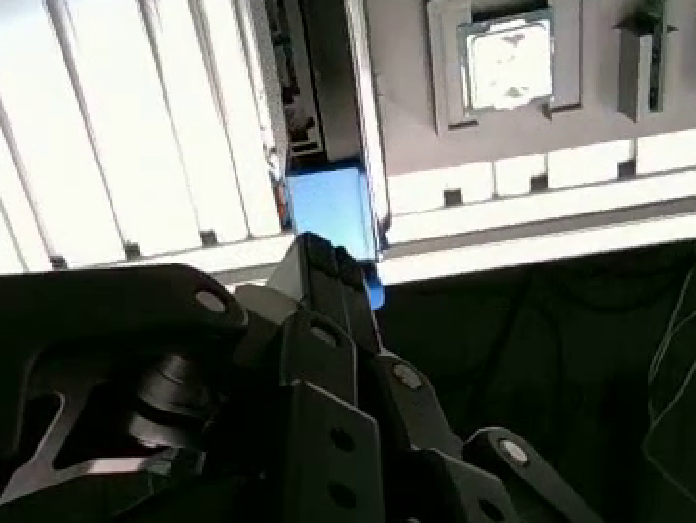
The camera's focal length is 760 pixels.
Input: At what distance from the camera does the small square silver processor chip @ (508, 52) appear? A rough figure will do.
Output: The small square silver processor chip @ (508, 52) lies at roughly 0.30 m from the camera.
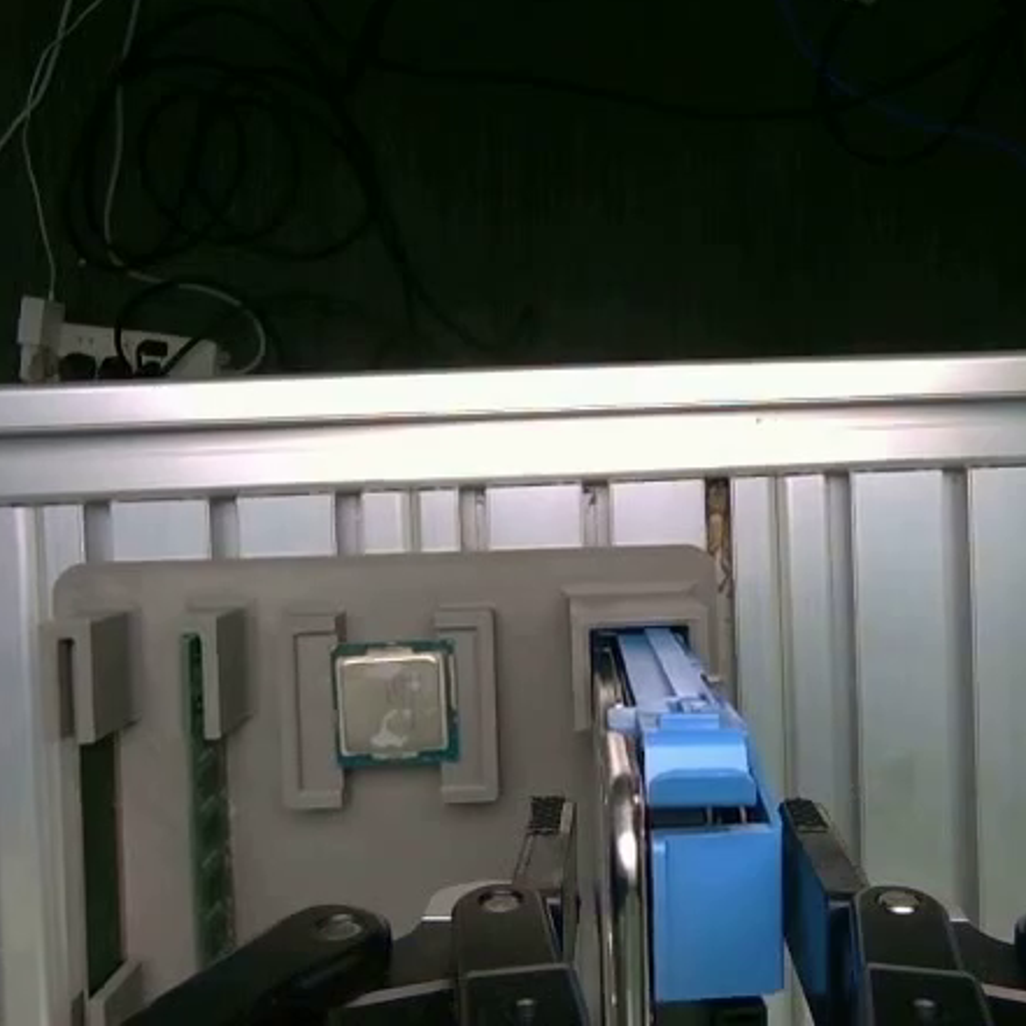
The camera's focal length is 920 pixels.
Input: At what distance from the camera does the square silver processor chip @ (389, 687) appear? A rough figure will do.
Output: The square silver processor chip @ (389, 687) lies at roughly 0.27 m from the camera.
